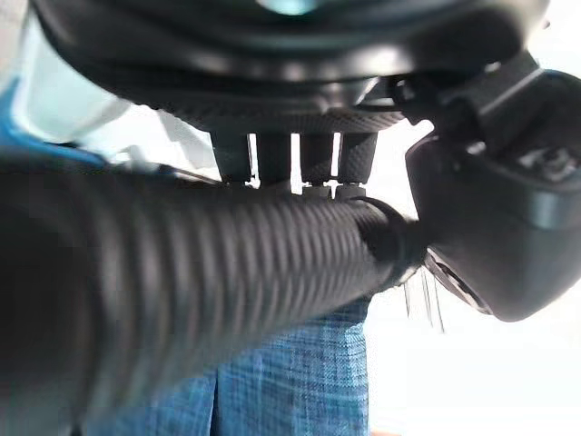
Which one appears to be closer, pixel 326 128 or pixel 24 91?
pixel 326 128

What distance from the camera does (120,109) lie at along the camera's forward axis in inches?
8.24

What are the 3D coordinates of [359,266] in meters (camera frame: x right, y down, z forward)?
(0.014, 0.010, 0.069)

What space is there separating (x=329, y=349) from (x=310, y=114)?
3.94 inches

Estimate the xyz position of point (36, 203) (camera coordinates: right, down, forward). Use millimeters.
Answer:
(-42, -4, 43)

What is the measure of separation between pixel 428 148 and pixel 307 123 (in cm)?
3.1

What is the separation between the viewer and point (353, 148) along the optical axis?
0.109 meters

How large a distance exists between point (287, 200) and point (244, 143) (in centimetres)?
5.2

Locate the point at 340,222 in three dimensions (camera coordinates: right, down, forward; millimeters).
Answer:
(9, -1, 68)

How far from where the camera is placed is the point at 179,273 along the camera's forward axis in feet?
0.161

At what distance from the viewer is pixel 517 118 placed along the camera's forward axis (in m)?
0.054

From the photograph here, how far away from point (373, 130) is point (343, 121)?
0.048 ft

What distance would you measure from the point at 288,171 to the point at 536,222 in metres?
0.084

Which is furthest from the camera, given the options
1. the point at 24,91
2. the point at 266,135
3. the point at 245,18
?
the point at 24,91

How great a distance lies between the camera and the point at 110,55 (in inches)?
1.79

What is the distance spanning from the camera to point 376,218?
7.8cm

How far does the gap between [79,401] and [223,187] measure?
0.044 metres

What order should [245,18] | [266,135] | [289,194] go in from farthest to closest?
[266,135] > [289,194] > [245,18]

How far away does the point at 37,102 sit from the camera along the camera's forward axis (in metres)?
0.190

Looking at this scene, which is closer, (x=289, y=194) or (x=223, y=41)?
(x=223, y=41)

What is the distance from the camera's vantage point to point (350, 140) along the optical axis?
105 millimetres

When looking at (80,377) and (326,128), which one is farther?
(326,128)

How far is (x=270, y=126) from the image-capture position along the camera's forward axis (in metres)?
0.075
